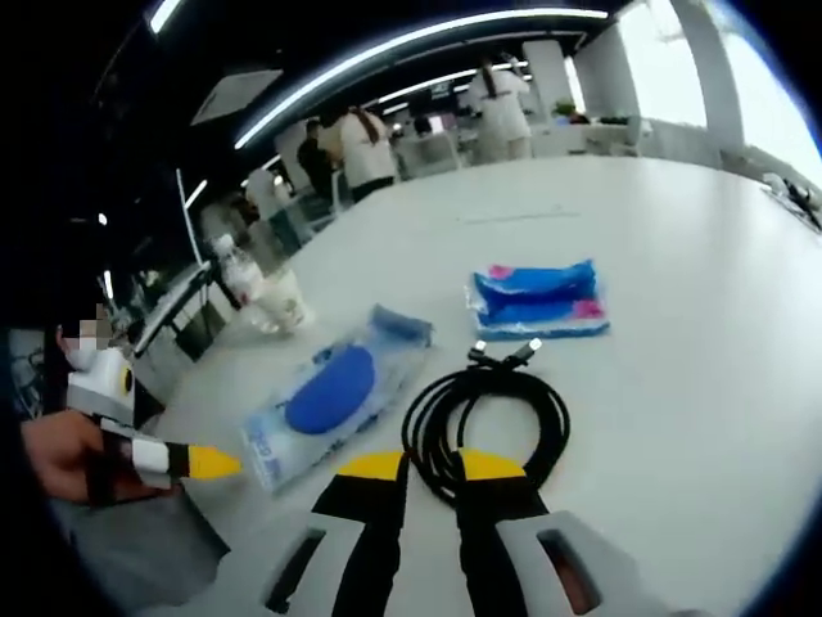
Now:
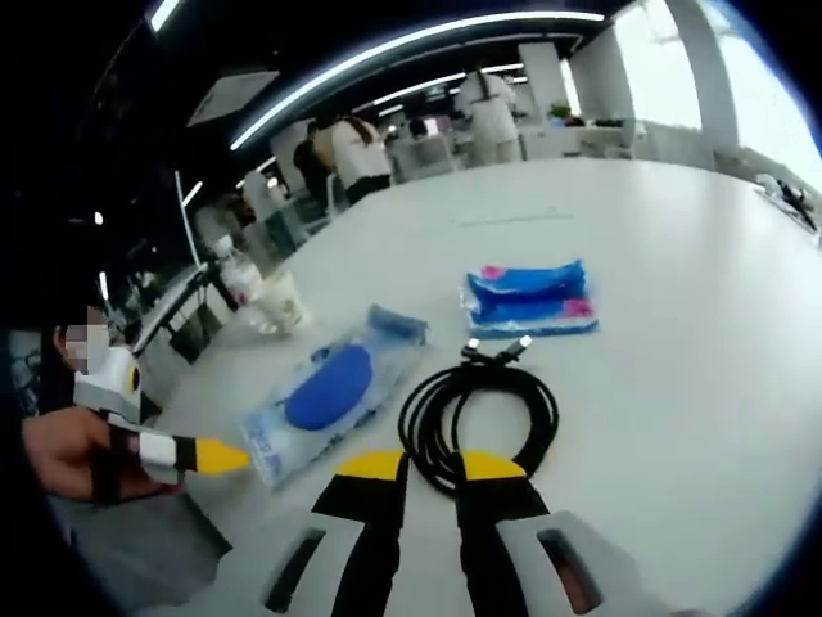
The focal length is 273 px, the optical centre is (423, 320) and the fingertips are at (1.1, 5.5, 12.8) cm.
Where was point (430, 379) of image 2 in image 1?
[436, 384]
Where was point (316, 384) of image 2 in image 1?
[317, 386]
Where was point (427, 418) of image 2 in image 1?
[431, 424]
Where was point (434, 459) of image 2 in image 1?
[440, 469]
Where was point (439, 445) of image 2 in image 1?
[444, 453]
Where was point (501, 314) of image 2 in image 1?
[509, 315]
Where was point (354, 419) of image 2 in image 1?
[356, 424]
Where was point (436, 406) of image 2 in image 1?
[441, 412]
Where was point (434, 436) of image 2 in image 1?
[439, 443]
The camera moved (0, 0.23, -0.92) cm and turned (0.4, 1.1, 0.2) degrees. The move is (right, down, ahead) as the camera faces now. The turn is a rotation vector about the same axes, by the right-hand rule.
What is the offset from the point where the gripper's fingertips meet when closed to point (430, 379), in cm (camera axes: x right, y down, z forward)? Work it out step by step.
In image 1: (436, 384)
Lens distortion: small
With the camera's turn undone = (436, 384) rotated by (-0.4, -1.1, -0.2) degrees = (431, 386)
Disparity in y = 386 - 379 = 7 px, too small to triangulate
Estimated depth ≈ 22.0 cm
Right of the camera = (x - centre x) * depth / focal length = (430 - 423) * 22.0 / 273 = 0.6 cm
Down from the camera = (y - centre y) * depth / focal length = (379 - 320) * 22.0 / 273 = 4.8 cm
Offset = (right, down, depth) - fingertips = (0.6, 4.8, 22.0) - (1.1, 5.5, 12.8) = (-0.5, -0.7, 9.2) cm
Between the fingers? no
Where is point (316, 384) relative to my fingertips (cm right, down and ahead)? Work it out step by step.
In image 1: (317, 386)
Lens distortion: small
With the camera's turn undone = (317, 386) rotated by (-0.4, -1.1, -0.2) degrees = (311, 389)
Disparity in x = 311 - 316 = -5 px, too small to triangulate
Estimated depth ≈ 26.2 cm
Right of the camera ≈ -11.0 cm
Down from the camera ≈ 6.7 cm
Offset = (right, down, depth) - fingertips = (-11.0, 6.7, 26.2) - (1.1, 5.5, 12.8) = (-12.1, 1.2, 13.4) cm
Between the fingers? no
